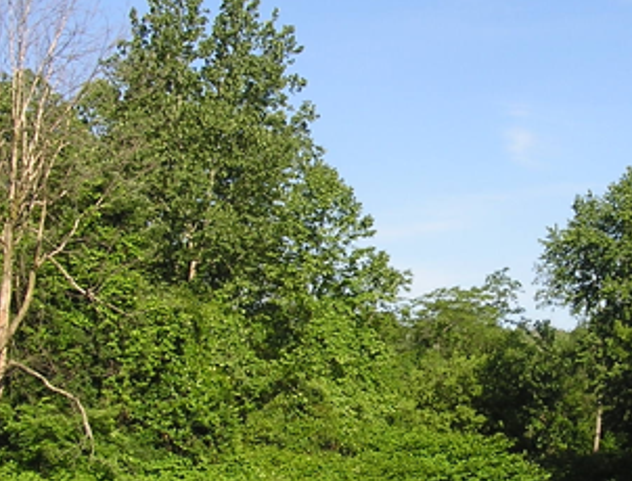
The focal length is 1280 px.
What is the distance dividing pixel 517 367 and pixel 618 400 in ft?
28.4

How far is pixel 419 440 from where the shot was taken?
1159 inches

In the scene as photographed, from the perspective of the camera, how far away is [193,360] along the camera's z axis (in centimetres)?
2873

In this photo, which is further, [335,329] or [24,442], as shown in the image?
[335,329]

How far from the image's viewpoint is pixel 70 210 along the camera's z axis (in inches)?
1137

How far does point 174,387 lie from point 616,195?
25.1m

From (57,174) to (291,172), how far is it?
12163mm

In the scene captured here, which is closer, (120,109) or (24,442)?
(24,442)

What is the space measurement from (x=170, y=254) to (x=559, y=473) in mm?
15845

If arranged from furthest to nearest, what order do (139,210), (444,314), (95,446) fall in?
(444,314) > (139,210) > (95,446)

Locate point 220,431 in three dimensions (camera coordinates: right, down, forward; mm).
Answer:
(-2116, 4273, 28693)

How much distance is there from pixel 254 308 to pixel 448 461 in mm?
10680

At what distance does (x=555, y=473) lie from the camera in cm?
4328

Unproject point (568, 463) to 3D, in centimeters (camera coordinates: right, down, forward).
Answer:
(903, 800, 4496)

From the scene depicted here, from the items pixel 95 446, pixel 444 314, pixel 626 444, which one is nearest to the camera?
pixel 95 446

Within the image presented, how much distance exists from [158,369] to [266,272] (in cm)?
805

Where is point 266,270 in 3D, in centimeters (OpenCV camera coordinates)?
(-135, 85, 3598)

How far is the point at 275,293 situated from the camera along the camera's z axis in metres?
37.1

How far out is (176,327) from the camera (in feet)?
94.1

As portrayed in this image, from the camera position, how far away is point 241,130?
128ft

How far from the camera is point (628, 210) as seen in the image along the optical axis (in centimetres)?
4763

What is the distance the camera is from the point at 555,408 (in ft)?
164

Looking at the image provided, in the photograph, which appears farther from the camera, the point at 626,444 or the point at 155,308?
the point at 626,444
